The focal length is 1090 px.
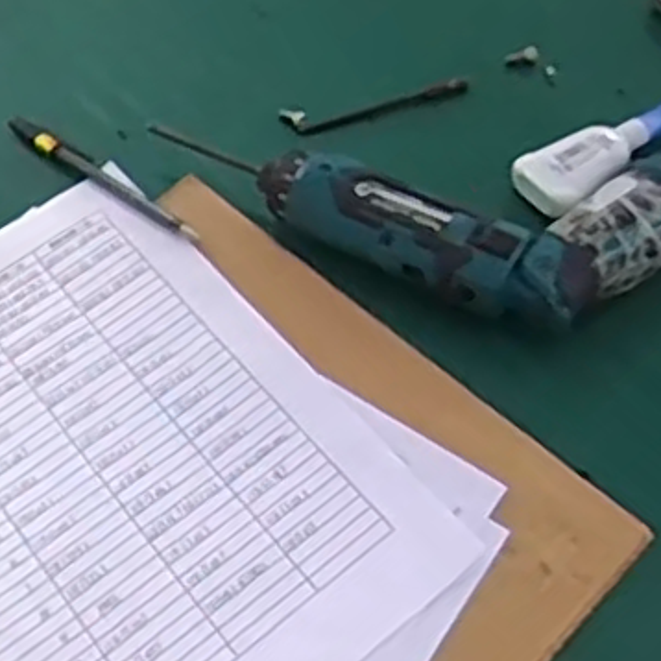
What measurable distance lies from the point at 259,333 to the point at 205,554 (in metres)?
0.116

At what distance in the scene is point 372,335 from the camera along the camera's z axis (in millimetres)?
534

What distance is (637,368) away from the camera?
0.505m

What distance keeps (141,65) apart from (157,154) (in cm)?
9.0

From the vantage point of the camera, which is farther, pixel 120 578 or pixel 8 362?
pixel 8 362

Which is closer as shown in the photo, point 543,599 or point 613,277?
point 543,599

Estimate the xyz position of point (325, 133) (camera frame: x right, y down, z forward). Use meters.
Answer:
(-0.003, -0.112, 0.616)

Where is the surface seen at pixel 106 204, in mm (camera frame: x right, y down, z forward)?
(-122, -69, 588)

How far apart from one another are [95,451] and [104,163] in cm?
17.7

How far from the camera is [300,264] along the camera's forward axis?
0.557m

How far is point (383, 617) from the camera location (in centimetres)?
45.1

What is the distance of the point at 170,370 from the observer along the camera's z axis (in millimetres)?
536

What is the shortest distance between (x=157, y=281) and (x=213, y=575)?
0.532 feet

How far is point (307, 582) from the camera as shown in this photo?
0.468 m

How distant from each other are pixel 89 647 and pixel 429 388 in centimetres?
18.7

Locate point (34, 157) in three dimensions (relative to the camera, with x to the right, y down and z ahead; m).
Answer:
(-0.168, -0.098, 0.612)

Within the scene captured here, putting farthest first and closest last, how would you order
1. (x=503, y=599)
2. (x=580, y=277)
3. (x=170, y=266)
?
(x=170, y=266) → (x=580, y=277) → (x=503, y=599)

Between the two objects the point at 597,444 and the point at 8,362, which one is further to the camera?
the point at 8,362

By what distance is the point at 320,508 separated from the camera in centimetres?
48.6

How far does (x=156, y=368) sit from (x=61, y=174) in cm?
13.9

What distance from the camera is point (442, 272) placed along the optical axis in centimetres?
51.9

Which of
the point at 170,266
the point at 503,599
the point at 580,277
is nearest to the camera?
the point at 503,599

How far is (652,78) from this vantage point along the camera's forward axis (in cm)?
59.7
